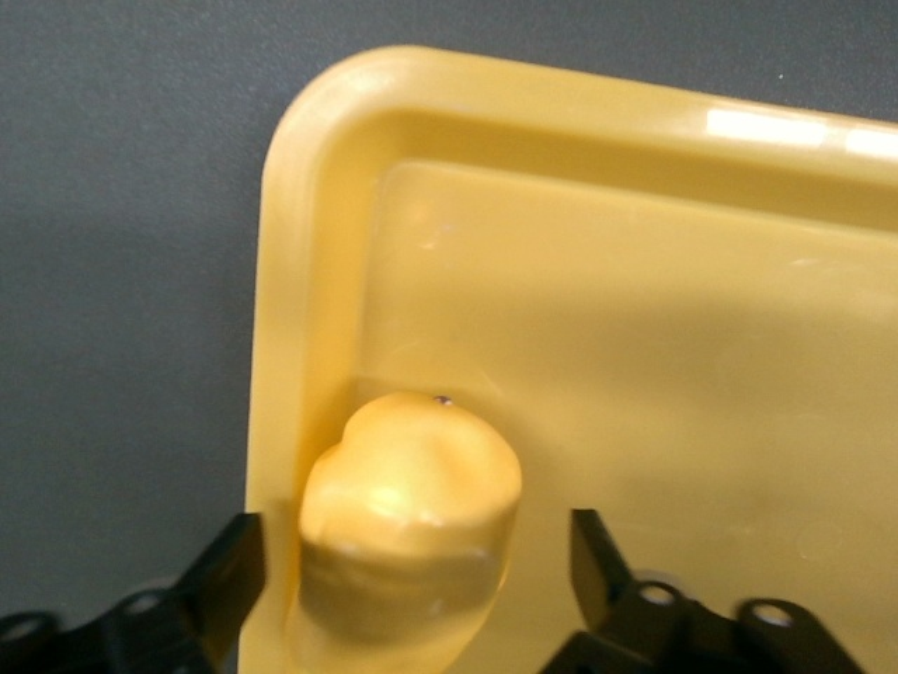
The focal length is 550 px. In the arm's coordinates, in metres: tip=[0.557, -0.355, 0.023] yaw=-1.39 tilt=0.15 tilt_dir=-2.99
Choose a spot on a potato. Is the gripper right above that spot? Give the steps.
Potato: pixel (407, 527)
Spot straight below the gripper: (419, 548)
Gap right in the picture ~ -0.001 m
Gap up in the picture ~ 0.023 m
Picture right, in the arm's axes = (cos(yaw), sin(yaw)) = (cos(-1.39), sin(-1.39)) = (0.180, -0.984)
Picture up, in the arm's axes = (-sin(yaw), cos(yaw)) = (0.984, 0.180)
Move = gap right * picture right + gap up * picture up = -0.001 * (0.180, -0.984) + 0.023 * (0.984, 0.180) = (0.022, 0.005) m
Goal = tip + move = (0.557, -0.355) + (0.022, 0.005) = (0.579, -0.350) m
Distance to move = sqrt(0.022**2 + 0.005**2) = 0.023 m
Lined up (within 0.02 m)? 0.023 >= 0.02, so no
